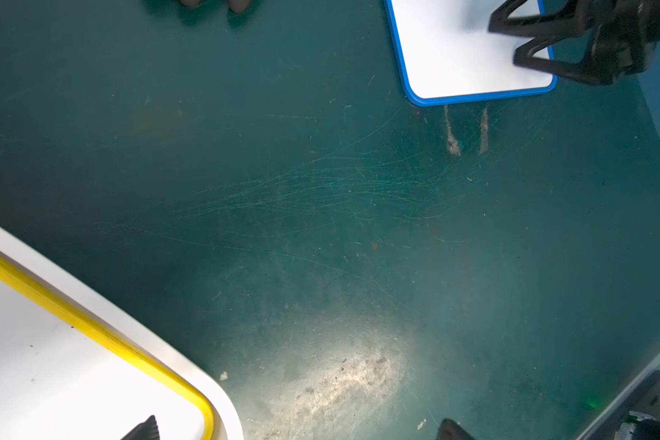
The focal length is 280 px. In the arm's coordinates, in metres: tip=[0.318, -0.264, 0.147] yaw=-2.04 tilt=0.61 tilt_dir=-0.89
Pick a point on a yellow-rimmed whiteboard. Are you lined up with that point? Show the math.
Yellow-rimmed whiteboard: at (24, 389)
Where the gripper would land if it went straight down: (250, 338)
Offset right in the picture ≈ -0.145 m
Offset up in the picture ≈ -0.021 m
Picture right, in the arm's axes = (cos(yaw), sin(yaw)) = (cos(-2.04), sin(-2.04)) = (-0.452, -0.892)
Picture up, in the arm's axes = (-sin(yaw), cos(yaw)) = (0.892, -0.452)
Move = offset right × picture right + offset up × picture up = -0.145 × (-0.452, -0.892) + (-0.021) × (0.892, -0.452) = (0.047, 0.139) m
Goal = tip + move = (0.318, -0.264) + (0.047, 0.139) = (0.365, -0.125) m
Distance to move = √(0.047² + 0.139²) = 0.147 m
Lined up (within 0.02 m)? 0.147 ≥ 0.02, so no
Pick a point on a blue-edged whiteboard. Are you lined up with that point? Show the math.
Blue-edged whiteboard: at (455, 60)
Where the gripper would land if it went straight down: (250, 338)
Offset right in the picture ≈ 0.206 m
Offset up in the picture ≈ 0.253 m
Picture right, in the arm's axes = (cos(yaw), sin(yaw)) = (cos(-2.04), sin(-2.04)) = (-0.452, -0.892)
Picture up, in the arm's axes = (-sin(yaw), cos(yaw)) = (0.892, -0.452)
Move = offset right × picture right + offset up × picture up = 0.206 × (-0.452, -0.892) + 0.253 × (0.892, -0.452) = (0.133, -0.298) m
Goal = tip + move = (0.318, -0.264) + (0.133, -0.298) = (0.451, -0.562) m
Distance to move = √(0.133² + (-0.298)²) = 0.326 m
Lined up (within 0.02 m)? 0.326 ≥ 0.02, so no
